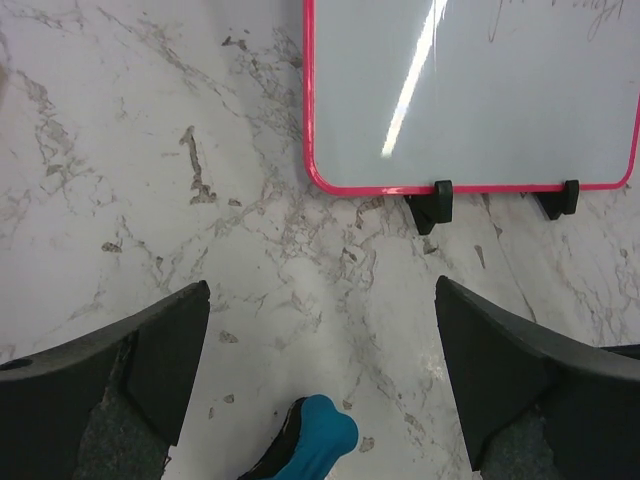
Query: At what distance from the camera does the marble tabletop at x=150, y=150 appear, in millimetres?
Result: 259
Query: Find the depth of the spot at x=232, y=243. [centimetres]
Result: 25.4
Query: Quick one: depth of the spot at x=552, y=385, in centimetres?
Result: 7.2
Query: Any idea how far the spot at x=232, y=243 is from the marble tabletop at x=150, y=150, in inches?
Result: 3.3
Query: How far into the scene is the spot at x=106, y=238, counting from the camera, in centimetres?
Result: 22.8
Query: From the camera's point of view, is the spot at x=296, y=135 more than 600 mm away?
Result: no
